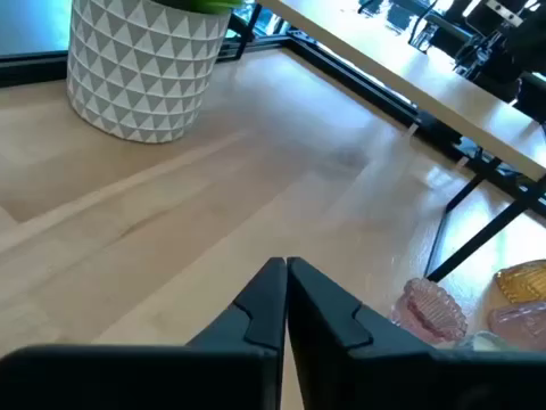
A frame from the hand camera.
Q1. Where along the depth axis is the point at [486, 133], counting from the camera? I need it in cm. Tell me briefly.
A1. The point at [486, 133] sits 31 cm from the camera.

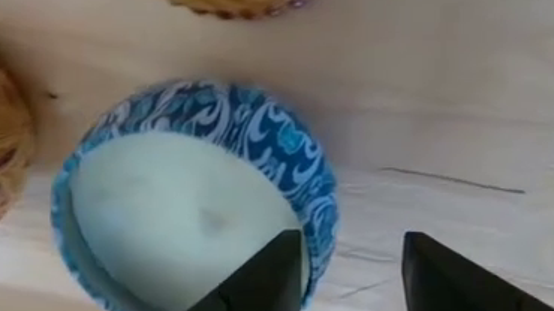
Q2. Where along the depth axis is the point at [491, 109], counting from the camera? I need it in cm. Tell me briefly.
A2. The point at [491, 109] sits 11 cm from the camera.

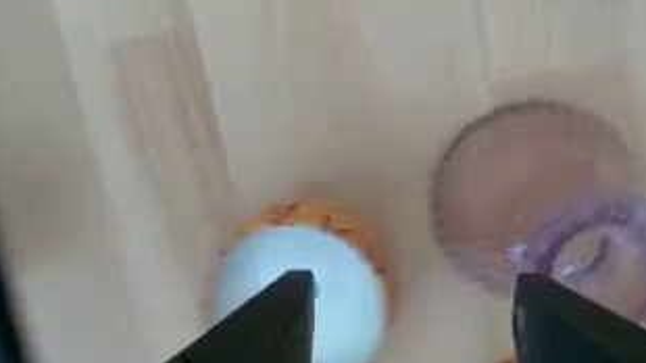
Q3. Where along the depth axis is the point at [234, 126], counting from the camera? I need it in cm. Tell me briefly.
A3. The point at [234, 126] sits 24 cm from the camera.

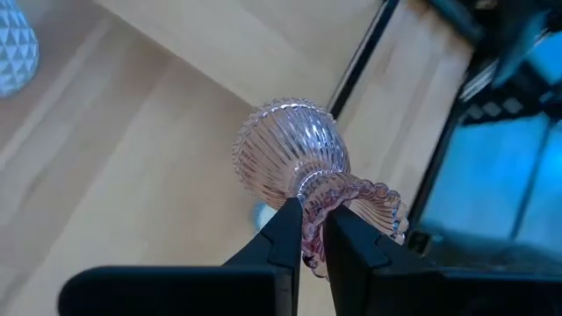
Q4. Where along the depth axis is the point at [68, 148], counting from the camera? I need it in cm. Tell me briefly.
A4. The point at [68, 148] sits 34 cm from the camera.

